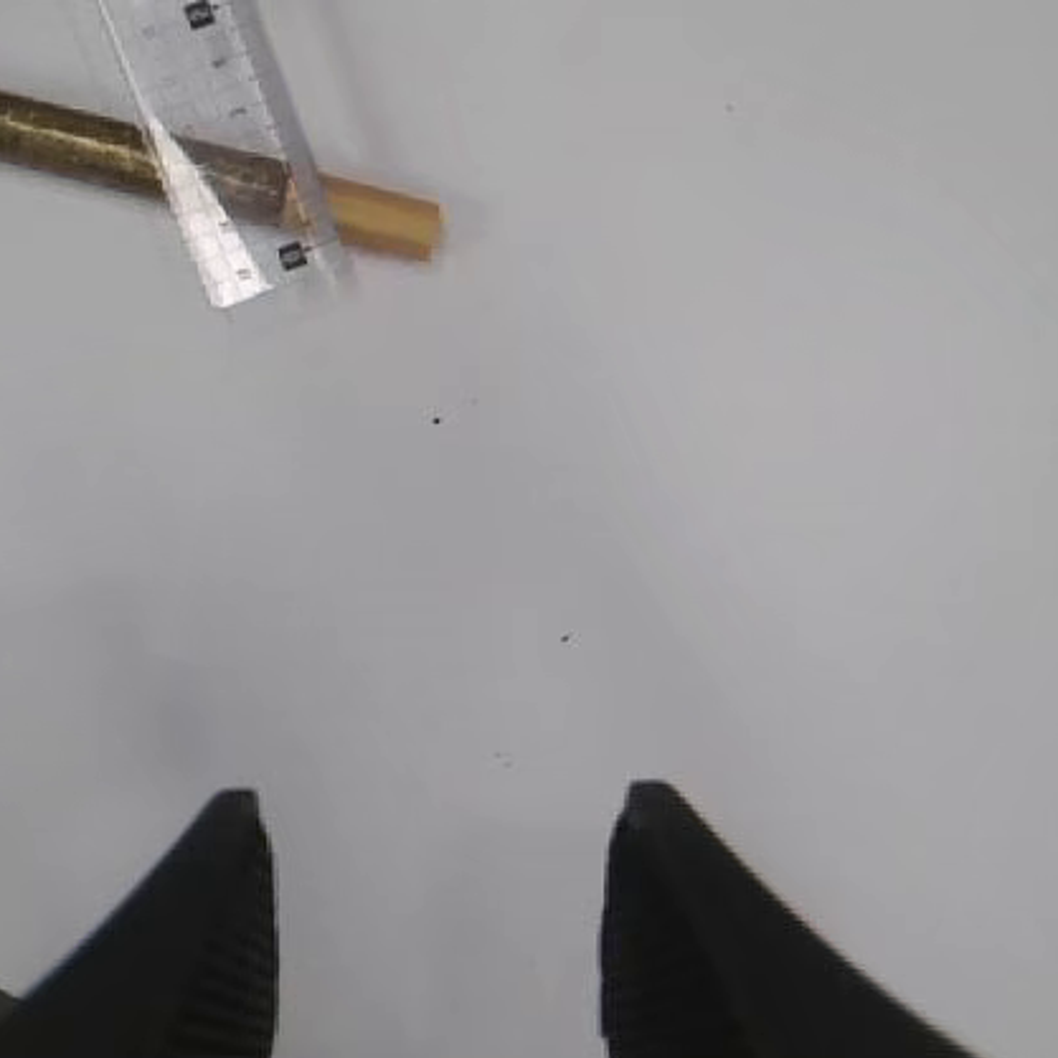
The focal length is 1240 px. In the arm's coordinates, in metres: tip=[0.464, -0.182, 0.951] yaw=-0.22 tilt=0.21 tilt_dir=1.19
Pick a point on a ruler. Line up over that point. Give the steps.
Ruler: pixel (222, 125)
Going straight down, the gripper lands at: (394, 515)
Error right in the picture ≈ -0.035 m
Error up in the picture ≈ 0.083 m
Picture right, in the arm's axes = (cos(yaw), sin(yaw)) = (cos(-0.22), sin(-0.22)) = (0.976, -0.218)
Picture up, in the arm's axes = (-sin(yaw), cos(yaw)) = (0.218, 0.976)
Move = error right × picture right + error up × picture up = -0.035 × (0.976, -0.218) + 0.083 × (0.218, 0.976) = (-0.016, 0.089) m
Target = tip + move = (0.464, -0.182) + (-0.016, 0.089) = (0.448, -0.093) m
Length of the move = √((-0.016)² + 0.089²) = 0.090 m
Lined up before the move (within 0.02 m)? 0.090 ≥ 0.02, so no
